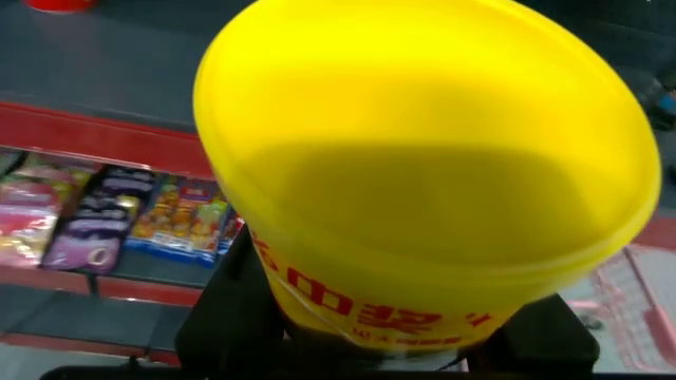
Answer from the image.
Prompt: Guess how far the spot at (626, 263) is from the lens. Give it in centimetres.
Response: 60.2 cm

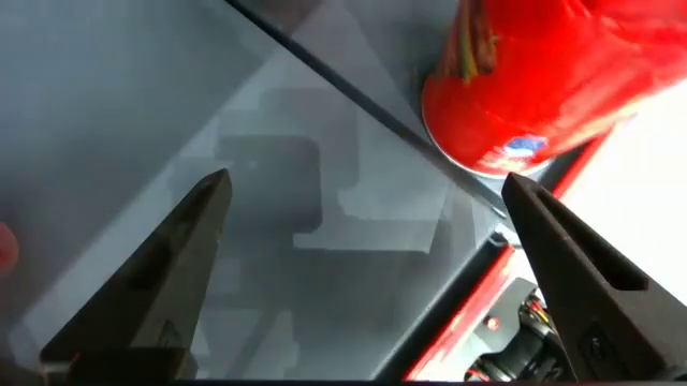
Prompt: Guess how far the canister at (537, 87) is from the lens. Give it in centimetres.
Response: 10.0 cm

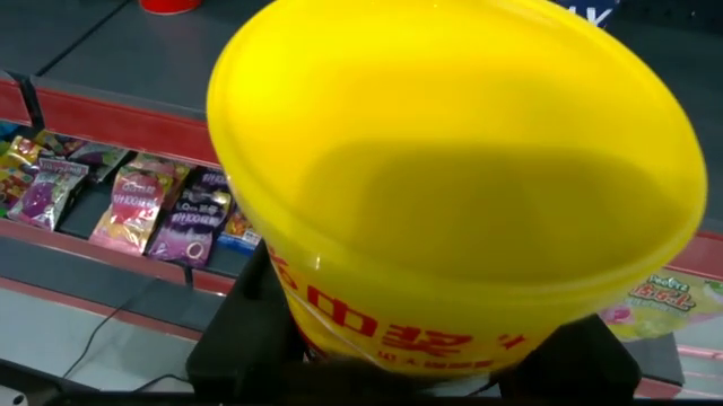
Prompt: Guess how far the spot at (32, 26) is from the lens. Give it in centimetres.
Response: 38.4 cm

